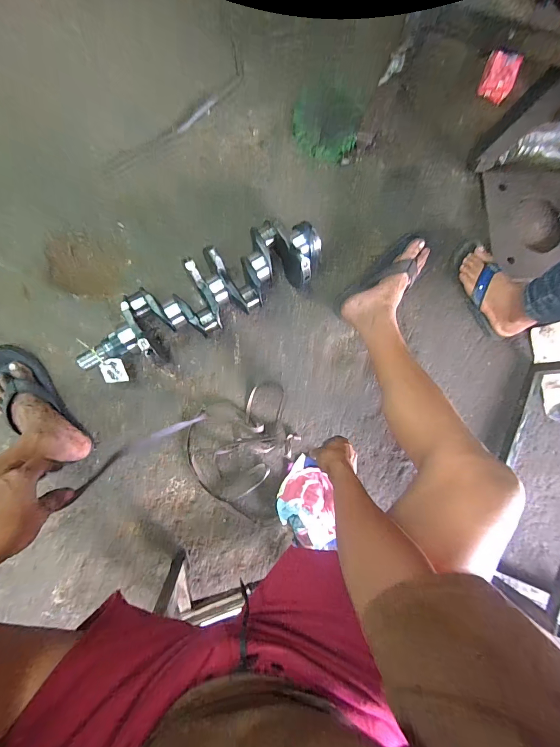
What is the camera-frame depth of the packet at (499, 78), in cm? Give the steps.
Opposite edges: (507, 51), (490, 103)
Real span across the view ≈ 14.6 cm
Span in pixels = √((507 - 490)² + (103 - 51)²) = 55 px
Focal length ≈ 320 px
Distance = focal length · real span / span in pixels = 320 · 14.6 / 55 = 84.9 cm
